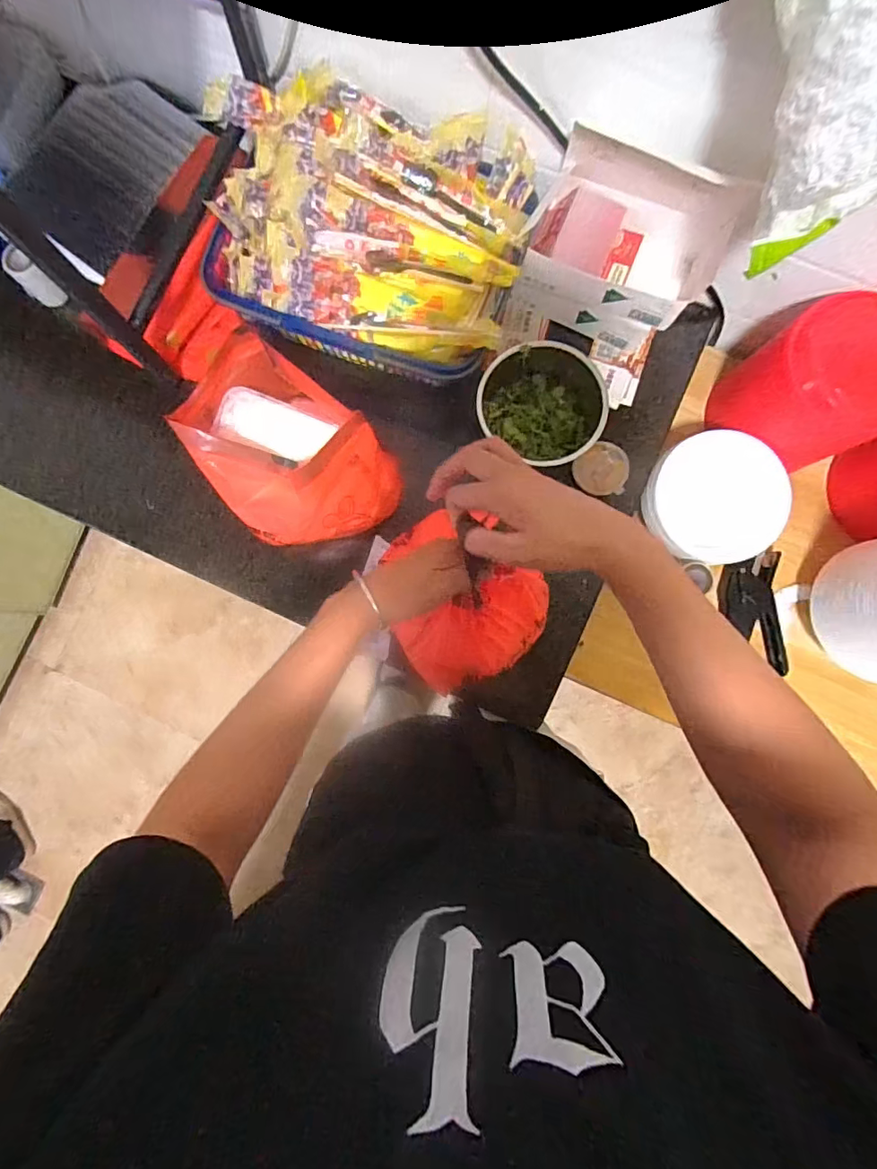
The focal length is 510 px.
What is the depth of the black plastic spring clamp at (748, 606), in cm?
64.7
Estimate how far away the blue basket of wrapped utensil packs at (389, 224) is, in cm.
58.2
